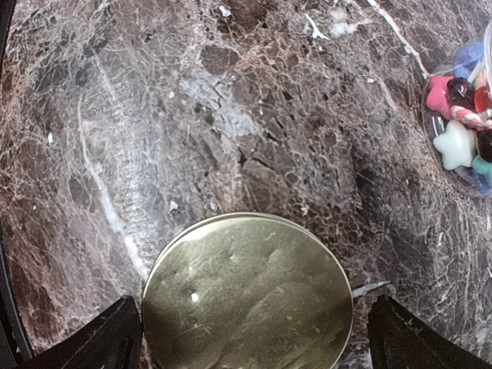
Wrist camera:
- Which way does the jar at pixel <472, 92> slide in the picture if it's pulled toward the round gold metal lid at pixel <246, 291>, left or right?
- left
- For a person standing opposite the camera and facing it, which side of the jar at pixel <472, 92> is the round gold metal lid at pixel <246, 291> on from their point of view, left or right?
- right
